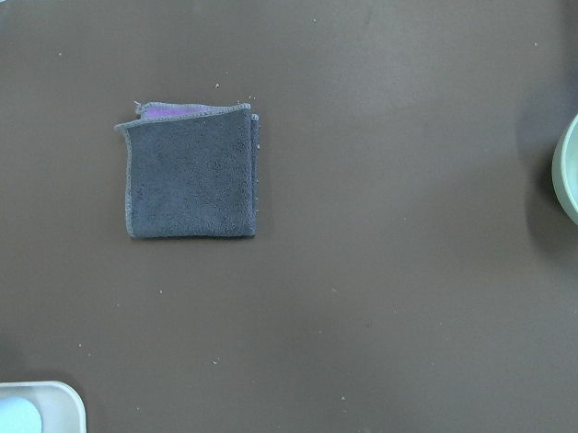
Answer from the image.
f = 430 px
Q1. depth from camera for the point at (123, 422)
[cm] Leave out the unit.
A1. 40.3

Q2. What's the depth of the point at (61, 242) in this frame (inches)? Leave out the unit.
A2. 16.6

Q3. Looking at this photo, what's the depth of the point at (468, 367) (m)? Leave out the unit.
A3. 0.374

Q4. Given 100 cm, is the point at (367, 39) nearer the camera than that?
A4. yes

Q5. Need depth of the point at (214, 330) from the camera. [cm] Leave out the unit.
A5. 40.0

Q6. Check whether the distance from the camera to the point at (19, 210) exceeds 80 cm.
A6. no

